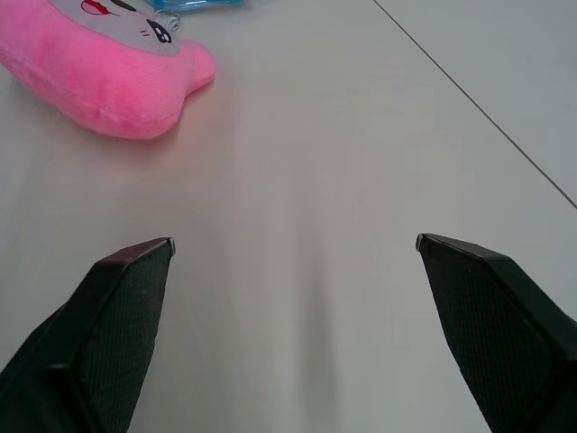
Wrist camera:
more distant of the surface at <327, 147> / the surface at <69, 72> = the surface at <327, 147>
depth to the surface at <571, 173> = 0.229 m
nearer item, the surface at <322, 372> vs the surface at <210, 13> = the surface at <322, 372>
